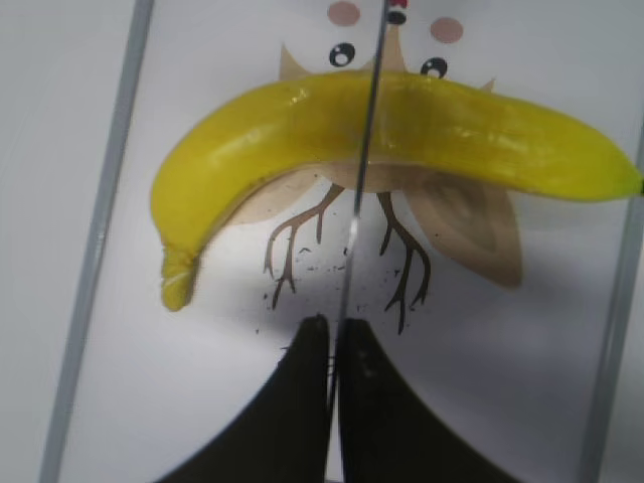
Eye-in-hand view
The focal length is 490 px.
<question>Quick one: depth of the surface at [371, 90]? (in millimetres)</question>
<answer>171 millimetres.</answer>
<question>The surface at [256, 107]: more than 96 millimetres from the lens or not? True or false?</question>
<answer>True.</answer>
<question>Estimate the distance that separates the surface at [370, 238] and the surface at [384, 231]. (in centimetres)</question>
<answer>0.6 centimetres.</answer>
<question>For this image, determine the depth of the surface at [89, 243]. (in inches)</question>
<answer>8.4 inches.</answer>
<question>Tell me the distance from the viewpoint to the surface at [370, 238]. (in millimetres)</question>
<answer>203 millimetres.</answer>
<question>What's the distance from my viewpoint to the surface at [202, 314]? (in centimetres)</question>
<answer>21.0 centimetres.</answer>
